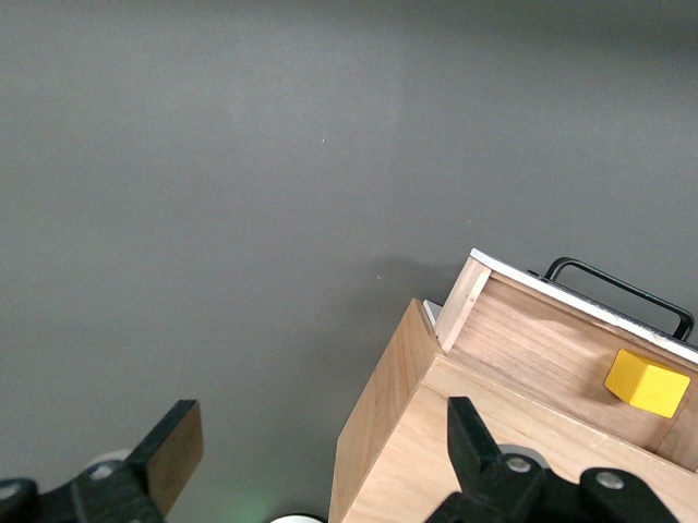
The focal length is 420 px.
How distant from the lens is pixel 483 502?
0.086 meters

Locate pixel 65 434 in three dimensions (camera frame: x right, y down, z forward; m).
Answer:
(-0.462, 0.271, 0.675)

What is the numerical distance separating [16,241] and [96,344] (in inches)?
7.39

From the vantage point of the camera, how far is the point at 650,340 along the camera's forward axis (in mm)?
418

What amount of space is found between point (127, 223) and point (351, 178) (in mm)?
328

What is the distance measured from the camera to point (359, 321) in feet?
2.030

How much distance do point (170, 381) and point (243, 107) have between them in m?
0.423

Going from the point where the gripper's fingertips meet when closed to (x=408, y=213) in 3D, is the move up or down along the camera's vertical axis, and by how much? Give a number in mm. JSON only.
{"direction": "up", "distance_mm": 136}

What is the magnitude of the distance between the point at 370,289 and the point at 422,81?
11.36 inches

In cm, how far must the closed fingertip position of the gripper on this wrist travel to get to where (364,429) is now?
39.6

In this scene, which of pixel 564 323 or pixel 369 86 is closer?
pixel 564 323

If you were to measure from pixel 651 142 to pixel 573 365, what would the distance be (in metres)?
0.319

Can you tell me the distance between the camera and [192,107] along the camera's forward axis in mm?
565

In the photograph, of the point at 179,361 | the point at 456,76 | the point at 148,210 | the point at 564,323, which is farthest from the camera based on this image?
the point at 179,361

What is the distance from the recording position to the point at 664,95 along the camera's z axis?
0.541 meters

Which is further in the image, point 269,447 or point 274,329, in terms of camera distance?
point 269,447

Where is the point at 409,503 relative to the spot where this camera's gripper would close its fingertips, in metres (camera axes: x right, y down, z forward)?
(0.070, 0.186, 0.274)

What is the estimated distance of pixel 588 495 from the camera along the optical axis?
0.309 feet

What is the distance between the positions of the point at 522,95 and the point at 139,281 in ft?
1.949

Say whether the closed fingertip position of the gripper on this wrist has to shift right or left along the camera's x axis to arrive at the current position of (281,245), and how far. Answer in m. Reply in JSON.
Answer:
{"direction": "left", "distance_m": 0.090}

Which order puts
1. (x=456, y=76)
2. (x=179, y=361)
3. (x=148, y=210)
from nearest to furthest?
(x=456, y=76)
(x=148, y=210)
(x=179, y=361)

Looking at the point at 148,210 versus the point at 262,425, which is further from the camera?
the point at 262,425

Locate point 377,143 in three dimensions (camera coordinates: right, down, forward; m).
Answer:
(0.034, -0.165, 0.566)

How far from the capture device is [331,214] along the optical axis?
1.930 feet

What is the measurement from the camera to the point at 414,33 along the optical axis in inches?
21.13

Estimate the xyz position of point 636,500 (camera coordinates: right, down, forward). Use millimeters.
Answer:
(61, 50, 90)

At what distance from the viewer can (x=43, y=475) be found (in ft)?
2.273
